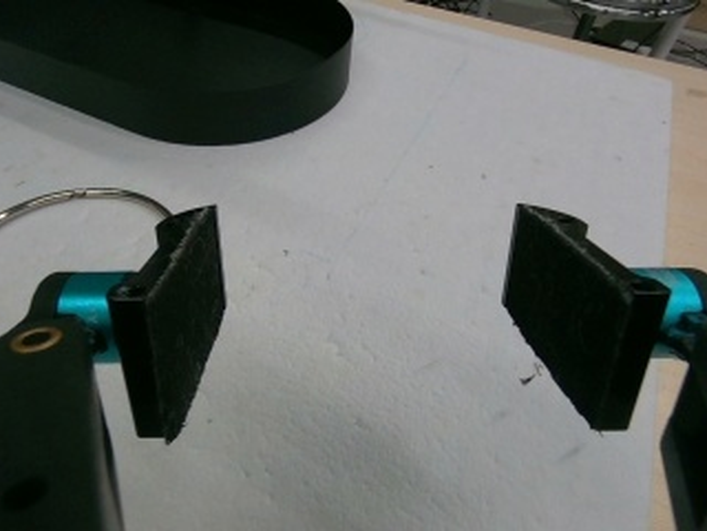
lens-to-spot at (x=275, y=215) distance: 0.208 m
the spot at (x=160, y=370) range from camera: 0.075 m
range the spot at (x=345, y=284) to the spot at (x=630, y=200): 0.147 m
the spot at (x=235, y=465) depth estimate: 0.138 m
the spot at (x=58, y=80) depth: 0.238 m
